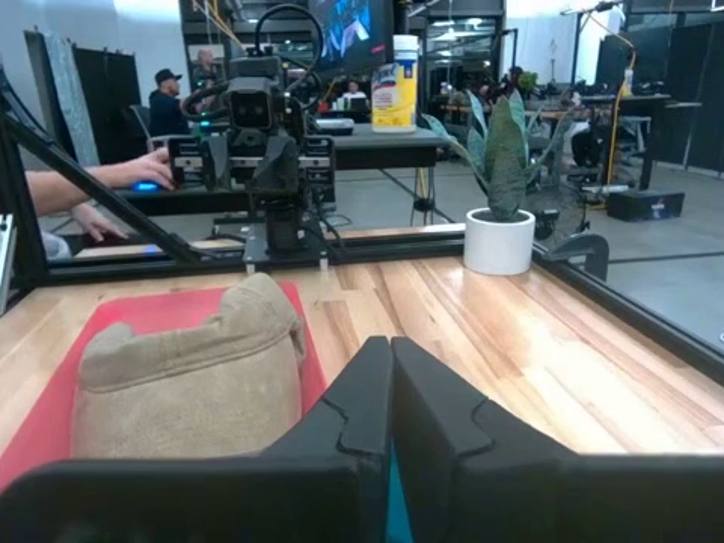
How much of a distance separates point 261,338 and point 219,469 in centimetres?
35.9

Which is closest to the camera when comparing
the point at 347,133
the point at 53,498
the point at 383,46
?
the point at 53,498

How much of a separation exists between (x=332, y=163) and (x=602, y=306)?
1.186 ft

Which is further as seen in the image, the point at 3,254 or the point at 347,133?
the point at 347,133

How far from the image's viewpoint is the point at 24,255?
2.187 ft

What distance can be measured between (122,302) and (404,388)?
0.625 meters

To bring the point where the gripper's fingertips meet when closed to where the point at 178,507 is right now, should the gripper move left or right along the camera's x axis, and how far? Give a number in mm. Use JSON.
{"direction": "left", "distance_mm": 20}

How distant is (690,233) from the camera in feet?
12.648

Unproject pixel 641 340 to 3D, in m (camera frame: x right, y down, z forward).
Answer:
(0.291, 0.071, 0.514)

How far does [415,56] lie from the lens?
1.144m

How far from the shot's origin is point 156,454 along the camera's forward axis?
0.309m

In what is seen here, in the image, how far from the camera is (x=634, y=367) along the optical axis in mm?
465

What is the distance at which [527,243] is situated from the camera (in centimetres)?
69.8

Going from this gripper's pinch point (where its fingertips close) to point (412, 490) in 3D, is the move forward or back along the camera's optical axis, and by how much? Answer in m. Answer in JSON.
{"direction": "back", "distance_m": 0.024}

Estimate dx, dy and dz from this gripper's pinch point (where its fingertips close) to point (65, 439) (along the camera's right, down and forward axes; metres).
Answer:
(-0.244, 0.115, 0.270)

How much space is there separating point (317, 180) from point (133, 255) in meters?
0.367

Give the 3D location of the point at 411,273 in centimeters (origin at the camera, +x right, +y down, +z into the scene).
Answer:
(7.0, 0.3, 71.0)

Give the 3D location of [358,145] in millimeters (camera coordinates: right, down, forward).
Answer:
(-9, -278, 1082)

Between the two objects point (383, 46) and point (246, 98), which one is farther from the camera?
point (383, 46)

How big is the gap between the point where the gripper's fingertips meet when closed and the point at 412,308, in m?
0.494

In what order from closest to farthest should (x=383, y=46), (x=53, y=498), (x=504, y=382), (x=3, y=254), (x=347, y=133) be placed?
(x=53, y=498)
(x=504, y=382)
(x=3, y=254)
(x=383, y=46)
(x=347, y=133)

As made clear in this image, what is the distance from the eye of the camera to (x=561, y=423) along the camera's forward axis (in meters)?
0.392

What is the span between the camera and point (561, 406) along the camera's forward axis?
41.1 centimetres

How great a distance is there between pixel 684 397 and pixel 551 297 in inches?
8.52

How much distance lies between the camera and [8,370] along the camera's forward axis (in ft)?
1.567

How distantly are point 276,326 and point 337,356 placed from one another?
0.372 feet

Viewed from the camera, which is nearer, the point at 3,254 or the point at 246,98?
the point at 246,98
